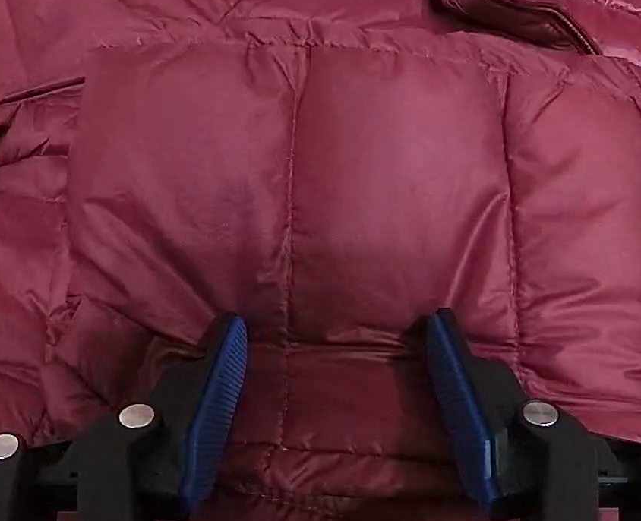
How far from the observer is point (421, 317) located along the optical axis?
116mm

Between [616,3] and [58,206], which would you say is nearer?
[58,206]

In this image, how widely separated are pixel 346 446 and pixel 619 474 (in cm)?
6.2

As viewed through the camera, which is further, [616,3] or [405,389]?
[616,3]

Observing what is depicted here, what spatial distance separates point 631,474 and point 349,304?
2.99 inches

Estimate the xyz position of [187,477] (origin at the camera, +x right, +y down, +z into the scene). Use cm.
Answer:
(-2.1, 3.5, 6.8)

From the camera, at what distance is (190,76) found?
122 mm

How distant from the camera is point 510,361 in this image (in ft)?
0.369

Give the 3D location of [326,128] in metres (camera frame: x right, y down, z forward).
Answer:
(0.002, -0.036, 0.124)

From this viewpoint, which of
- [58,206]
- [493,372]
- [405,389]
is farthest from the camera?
[58,206]

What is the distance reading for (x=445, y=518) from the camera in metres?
0.097

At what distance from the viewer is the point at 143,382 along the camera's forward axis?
10.9 centimetres

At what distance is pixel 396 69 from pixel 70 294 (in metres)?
0.113

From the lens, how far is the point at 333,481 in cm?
10.2

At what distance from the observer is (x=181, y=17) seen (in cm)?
18.4

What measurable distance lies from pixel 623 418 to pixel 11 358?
0.572 ft

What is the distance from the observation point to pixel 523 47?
0.141 meters

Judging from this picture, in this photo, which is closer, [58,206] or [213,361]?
[213,361]

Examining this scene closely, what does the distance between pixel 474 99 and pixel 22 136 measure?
0.162 m

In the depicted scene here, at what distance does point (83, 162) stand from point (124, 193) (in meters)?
0.017

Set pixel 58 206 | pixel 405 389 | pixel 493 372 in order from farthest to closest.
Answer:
1. pixel 58 206
2. pixel 405 389
3. pixel 493 372

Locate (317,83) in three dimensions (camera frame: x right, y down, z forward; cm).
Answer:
(-0.1, -5.0, 12.7)

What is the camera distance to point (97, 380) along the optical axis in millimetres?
106
